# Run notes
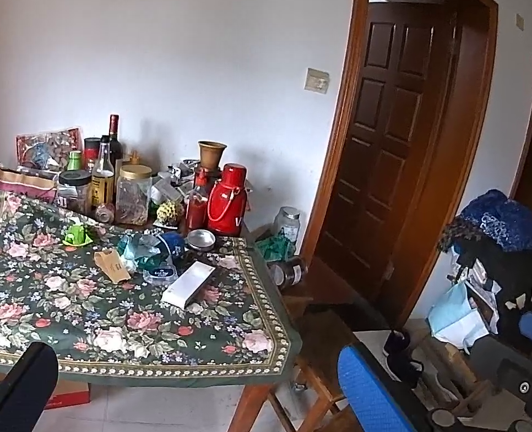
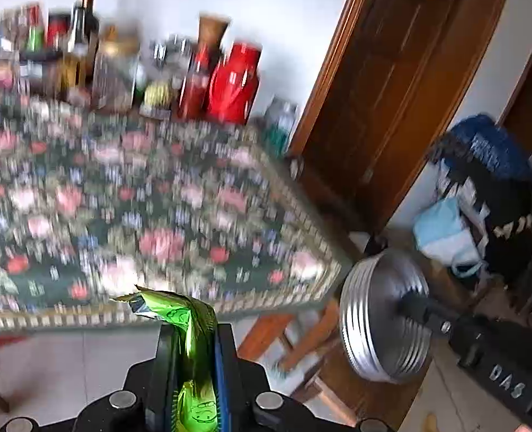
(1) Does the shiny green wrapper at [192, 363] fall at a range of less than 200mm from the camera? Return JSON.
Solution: {"answer": true}
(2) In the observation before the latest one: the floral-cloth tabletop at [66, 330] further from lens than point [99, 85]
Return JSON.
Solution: {"answer": false}
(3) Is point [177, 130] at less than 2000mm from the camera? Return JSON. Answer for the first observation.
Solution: {"answer": true}
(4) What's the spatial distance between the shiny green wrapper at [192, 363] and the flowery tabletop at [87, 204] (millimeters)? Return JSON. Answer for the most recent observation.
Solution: {"answer_mm": 407}
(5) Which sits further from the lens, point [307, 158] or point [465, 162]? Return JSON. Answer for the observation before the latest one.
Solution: {"answer": "point [465, 162]"}
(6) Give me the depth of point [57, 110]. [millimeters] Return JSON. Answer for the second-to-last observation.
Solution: {"answer_mm": 961}
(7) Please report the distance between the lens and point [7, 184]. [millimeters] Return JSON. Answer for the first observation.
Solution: {"answer_mm": 745}
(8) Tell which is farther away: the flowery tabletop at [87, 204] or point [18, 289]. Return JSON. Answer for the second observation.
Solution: {"answer": "flowery tabletop at [87, 204]"}
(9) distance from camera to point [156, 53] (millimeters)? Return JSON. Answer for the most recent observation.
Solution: {"answer_mm": 832}
